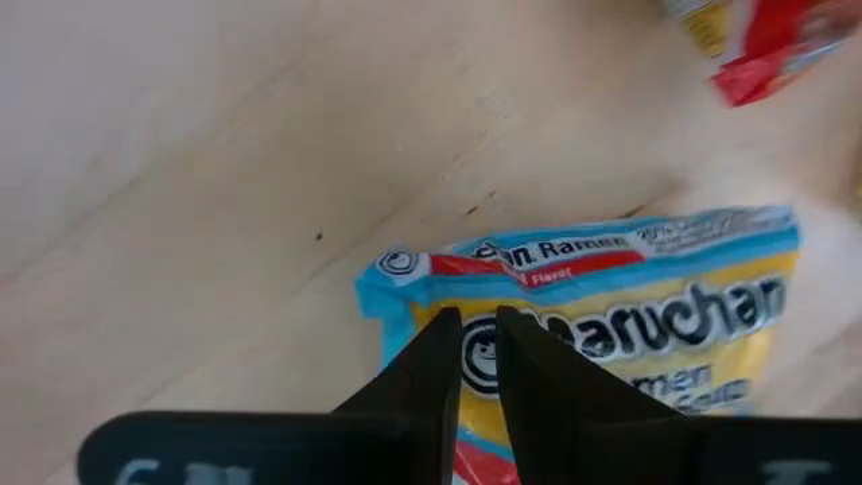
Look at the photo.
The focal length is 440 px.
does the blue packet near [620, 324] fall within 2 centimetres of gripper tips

No.

